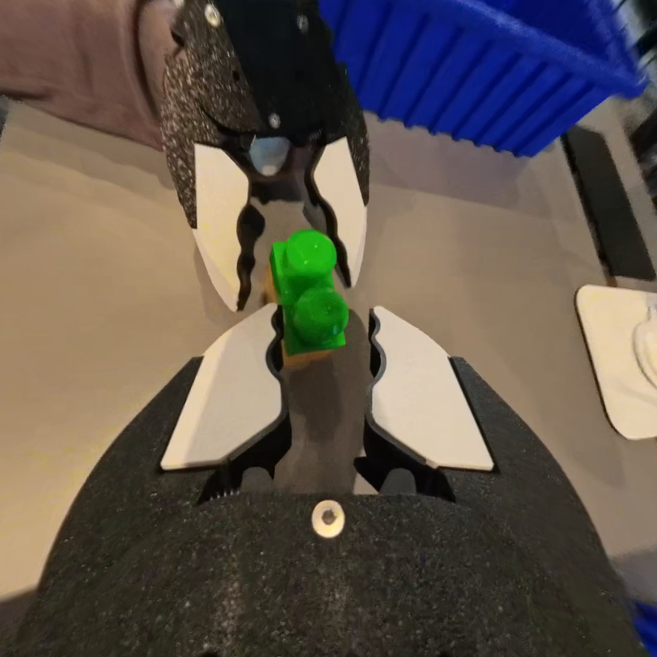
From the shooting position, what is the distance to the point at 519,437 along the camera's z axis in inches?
2.61

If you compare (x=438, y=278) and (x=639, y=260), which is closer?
(x=438, y=278)

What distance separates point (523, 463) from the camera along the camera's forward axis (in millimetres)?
61

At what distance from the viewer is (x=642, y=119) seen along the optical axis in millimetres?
2419

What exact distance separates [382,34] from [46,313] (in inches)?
12.27

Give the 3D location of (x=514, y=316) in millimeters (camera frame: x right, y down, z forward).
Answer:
(188, -12, 279)

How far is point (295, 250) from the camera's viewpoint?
0.136 meters

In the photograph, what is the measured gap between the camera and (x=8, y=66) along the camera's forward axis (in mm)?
171

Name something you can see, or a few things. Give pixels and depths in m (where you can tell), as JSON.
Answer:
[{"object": "orange block", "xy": [302, 359]}, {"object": "green block", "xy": [309, 295], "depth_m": 0.133}, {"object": "white coaster-like tile", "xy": [618, 362], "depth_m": 0.304}, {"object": "blue ribbed bin", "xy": [480, 71], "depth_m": 0.251}, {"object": "black strip", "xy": [604, 206], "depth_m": 0.383}]

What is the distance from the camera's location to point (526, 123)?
0.998ft

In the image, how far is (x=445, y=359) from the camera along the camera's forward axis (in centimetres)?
9.1

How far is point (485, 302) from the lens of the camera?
27.3 cm

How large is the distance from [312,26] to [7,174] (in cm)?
20.6

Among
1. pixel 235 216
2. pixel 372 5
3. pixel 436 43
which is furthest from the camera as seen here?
pixel 436 43

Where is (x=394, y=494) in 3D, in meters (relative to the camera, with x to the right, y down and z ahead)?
(0.013, 0.033, 0.054)

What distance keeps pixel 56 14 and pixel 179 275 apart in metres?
0.155

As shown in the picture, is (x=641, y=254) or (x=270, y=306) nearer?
(x=270, y=306)

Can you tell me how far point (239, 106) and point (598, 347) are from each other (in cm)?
39.8
